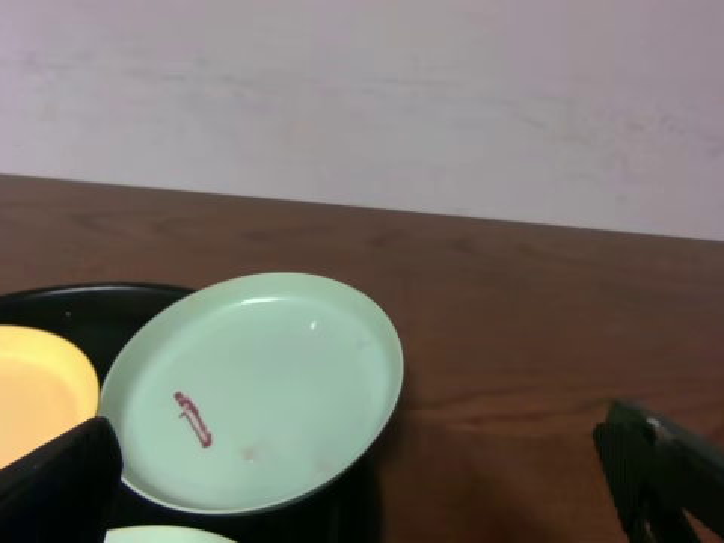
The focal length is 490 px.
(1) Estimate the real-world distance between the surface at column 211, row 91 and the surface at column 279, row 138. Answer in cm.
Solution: 9.5
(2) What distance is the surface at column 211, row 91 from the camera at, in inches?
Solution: 22.4
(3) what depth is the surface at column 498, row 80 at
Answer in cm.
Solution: 55.0
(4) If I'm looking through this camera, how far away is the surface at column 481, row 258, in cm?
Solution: 55.3
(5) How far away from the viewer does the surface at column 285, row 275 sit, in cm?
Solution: 37.0
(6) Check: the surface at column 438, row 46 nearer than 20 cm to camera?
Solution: nope
